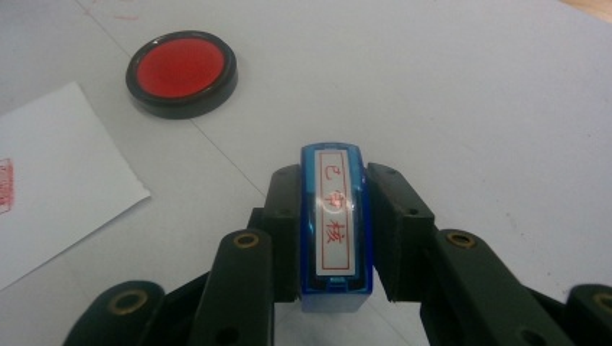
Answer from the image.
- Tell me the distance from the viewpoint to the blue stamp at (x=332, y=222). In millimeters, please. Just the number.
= 85
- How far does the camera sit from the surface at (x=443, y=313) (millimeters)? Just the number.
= 64
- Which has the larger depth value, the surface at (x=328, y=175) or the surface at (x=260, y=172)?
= surface at (x=260, y=172)
